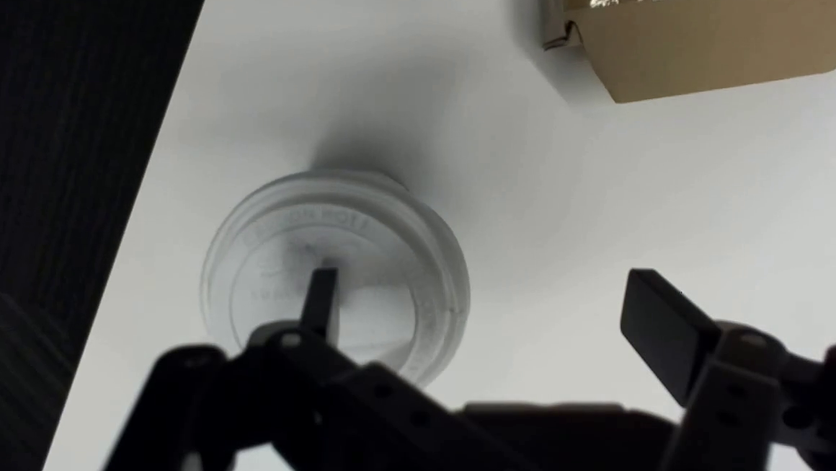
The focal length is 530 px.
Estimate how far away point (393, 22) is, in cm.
26.8
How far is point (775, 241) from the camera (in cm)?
28.6
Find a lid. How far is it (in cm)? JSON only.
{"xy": [383, 277], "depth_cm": 16.7}
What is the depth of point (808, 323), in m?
0.297
